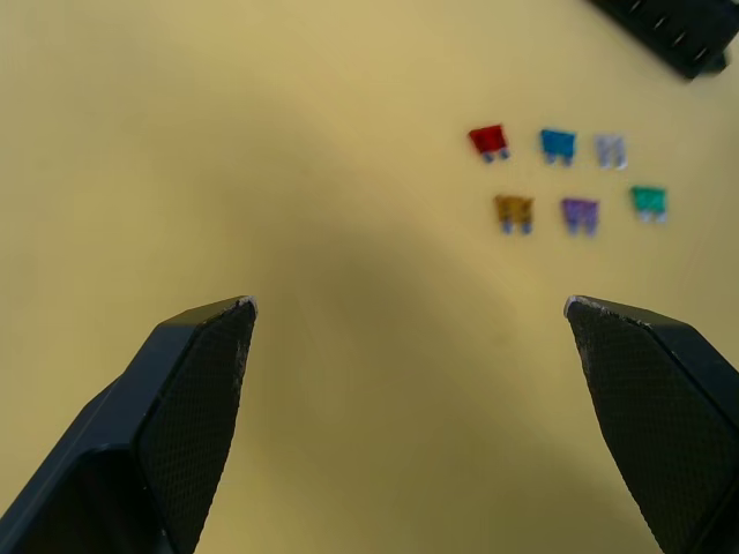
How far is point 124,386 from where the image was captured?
0.062m

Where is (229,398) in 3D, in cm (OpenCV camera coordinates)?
(-2.6, 2.4, 8.6)

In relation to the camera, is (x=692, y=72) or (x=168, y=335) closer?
(x=168, y=335)

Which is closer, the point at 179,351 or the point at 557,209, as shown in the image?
the point at 179,351

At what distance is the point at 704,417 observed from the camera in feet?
0.199

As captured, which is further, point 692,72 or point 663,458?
point 692,72

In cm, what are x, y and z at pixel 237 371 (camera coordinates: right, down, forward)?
(-2.6, 1.9, 9.1)

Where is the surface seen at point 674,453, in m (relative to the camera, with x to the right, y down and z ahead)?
(0.046, 0.027, 0.067)

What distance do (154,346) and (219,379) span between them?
0.050ft

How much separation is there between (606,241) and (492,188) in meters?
0.060

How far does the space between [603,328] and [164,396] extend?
3.08 inches

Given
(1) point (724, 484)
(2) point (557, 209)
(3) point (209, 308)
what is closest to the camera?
(1) point (724, 484)

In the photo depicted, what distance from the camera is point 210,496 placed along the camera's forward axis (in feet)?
0.247

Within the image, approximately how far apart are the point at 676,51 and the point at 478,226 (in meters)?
0.188

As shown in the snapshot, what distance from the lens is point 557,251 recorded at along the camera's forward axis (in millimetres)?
207

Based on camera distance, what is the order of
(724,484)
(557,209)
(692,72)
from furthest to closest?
(692,72), (557,209), (724,484)

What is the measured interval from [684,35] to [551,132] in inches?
4.74

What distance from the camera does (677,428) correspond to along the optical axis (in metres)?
0.066

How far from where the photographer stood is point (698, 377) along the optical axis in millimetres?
64

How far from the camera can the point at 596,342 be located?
9.1 cm

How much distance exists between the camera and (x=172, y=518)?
63 millimetres

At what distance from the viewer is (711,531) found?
0.060 metres
